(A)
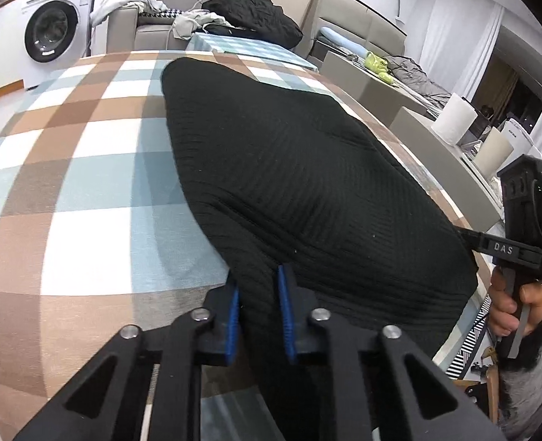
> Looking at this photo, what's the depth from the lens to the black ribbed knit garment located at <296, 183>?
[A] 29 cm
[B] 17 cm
B
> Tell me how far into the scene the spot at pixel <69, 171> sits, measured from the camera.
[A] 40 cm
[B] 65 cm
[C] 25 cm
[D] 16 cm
D
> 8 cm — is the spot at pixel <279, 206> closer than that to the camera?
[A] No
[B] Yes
A
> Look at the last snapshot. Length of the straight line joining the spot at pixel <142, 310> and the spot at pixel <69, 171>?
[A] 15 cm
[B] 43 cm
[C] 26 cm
A
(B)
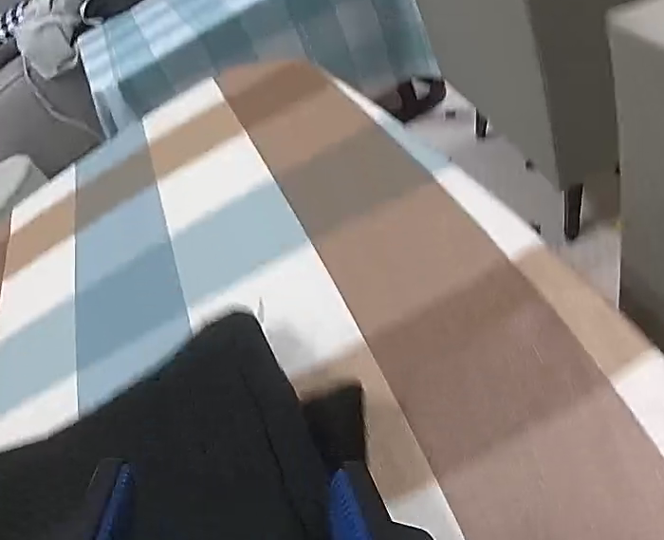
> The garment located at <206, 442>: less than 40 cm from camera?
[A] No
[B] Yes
B
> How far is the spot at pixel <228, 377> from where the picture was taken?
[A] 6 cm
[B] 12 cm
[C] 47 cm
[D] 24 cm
D
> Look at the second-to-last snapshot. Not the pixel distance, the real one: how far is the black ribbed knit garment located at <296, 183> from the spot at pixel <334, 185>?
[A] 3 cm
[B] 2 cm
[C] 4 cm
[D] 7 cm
C
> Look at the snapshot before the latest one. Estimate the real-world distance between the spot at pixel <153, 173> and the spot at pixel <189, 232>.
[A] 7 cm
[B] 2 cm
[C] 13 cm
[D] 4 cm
A
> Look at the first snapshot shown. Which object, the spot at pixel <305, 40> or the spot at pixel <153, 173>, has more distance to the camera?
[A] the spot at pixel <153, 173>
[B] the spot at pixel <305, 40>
B
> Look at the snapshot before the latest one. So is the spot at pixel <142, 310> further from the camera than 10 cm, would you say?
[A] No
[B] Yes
B
